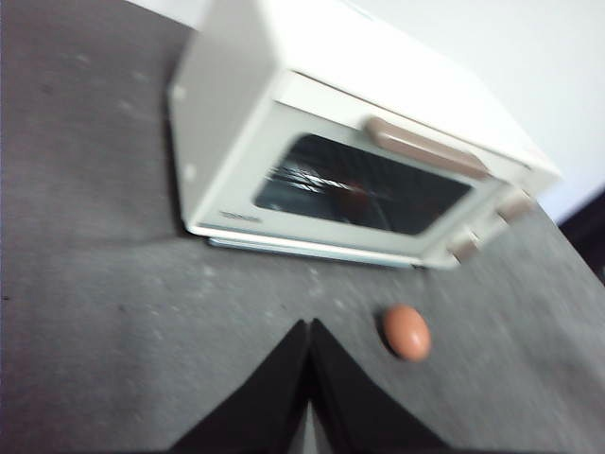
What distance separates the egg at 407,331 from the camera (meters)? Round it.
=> 0.45 meters
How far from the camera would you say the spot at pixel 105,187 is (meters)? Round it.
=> 0.39 meters
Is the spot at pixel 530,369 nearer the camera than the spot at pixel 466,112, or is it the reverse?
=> the spot at pixel 466,112
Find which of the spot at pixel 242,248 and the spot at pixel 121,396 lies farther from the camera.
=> the spot at pixel 242,248
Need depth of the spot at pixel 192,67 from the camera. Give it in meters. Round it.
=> 0.44 meters
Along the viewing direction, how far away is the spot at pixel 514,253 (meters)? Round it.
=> 0.80 meters
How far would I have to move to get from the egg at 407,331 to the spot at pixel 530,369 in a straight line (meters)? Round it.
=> 0.24 meters
